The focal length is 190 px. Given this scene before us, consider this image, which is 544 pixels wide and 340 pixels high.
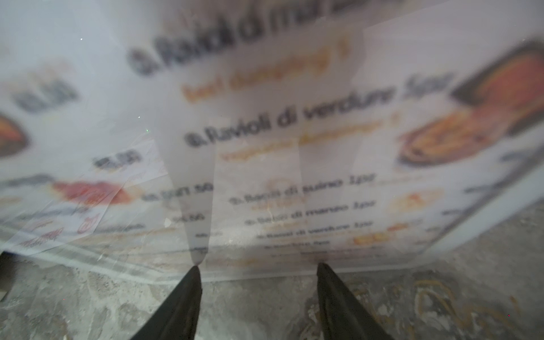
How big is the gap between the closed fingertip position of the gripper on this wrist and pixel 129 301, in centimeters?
11.5

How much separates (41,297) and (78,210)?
174 millimetres

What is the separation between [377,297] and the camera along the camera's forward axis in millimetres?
104

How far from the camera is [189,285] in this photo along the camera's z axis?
7.9cm

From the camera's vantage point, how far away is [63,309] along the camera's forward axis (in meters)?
0.15

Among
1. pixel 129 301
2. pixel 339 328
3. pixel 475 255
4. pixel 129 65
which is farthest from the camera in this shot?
pixel 129 301

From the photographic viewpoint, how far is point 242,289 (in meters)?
0.12

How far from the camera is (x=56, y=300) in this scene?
0.16 metres

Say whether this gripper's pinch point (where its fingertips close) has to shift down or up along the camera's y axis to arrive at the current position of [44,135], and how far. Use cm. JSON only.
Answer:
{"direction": "up", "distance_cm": 5.8}

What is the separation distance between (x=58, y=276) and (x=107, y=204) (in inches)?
6.83

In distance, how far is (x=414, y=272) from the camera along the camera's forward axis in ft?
0.34

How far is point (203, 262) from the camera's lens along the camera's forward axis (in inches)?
4.17

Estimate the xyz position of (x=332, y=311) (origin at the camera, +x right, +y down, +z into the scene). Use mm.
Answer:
(30, 55, 78)

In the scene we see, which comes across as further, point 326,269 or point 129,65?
point 326,269

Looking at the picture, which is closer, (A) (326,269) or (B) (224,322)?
(A) (326,269)

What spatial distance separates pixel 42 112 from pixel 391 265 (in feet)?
0.49

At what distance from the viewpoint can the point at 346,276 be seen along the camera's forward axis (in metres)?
0.11

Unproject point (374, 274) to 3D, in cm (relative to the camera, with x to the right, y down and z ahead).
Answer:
(6.5, 5.7, 10.8)

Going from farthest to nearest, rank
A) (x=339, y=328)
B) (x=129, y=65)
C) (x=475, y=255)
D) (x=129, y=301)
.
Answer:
(x=129, y=301) > (x=475, y=255) > (x=339, y=328) > (x=129, y=65)

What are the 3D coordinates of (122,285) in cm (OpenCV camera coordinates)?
(-10.6, 8.4, 14.6)

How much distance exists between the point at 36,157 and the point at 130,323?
139 mm

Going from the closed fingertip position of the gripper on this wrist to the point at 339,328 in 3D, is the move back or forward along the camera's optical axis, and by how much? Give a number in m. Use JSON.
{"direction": "back", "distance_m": 0.020}

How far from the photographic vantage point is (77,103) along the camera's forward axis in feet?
0.13

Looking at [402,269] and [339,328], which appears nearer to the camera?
[339,328]

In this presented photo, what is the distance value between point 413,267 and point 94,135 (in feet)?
0.49

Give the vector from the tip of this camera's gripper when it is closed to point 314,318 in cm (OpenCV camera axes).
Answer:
(3.0, 3.0, 1.3)
